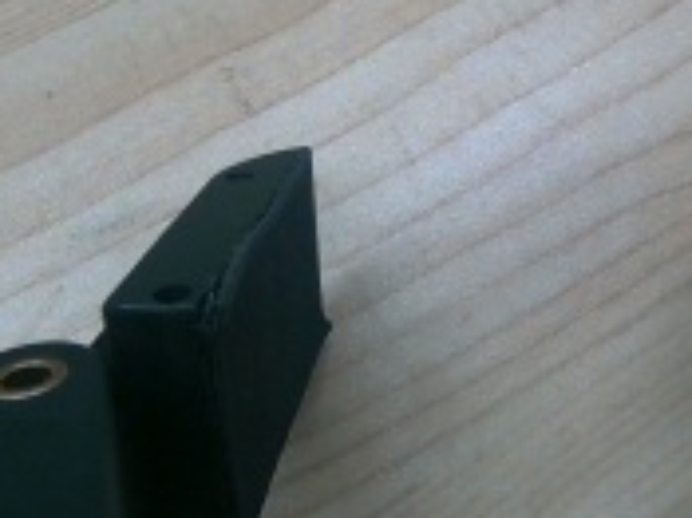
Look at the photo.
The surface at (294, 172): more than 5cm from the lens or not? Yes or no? Yes
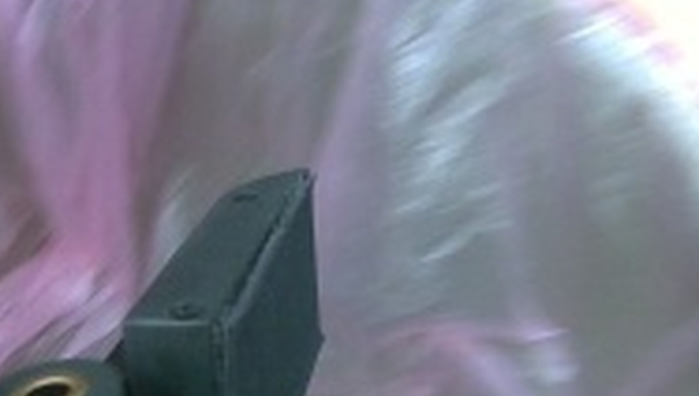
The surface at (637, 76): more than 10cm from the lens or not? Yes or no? Yes
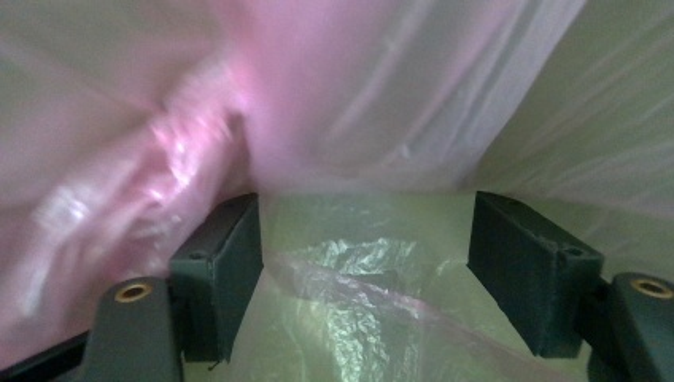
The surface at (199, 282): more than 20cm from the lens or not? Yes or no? No
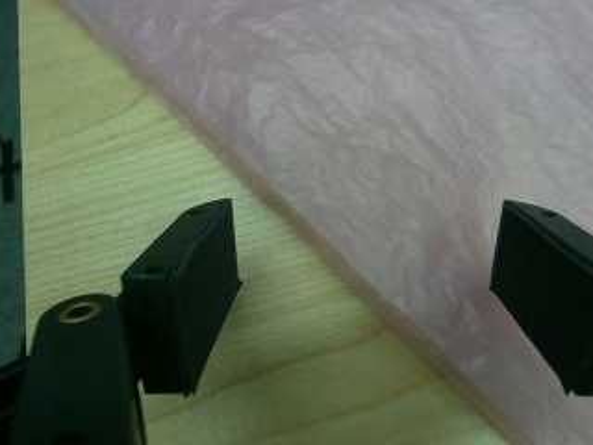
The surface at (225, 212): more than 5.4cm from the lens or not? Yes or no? Yes
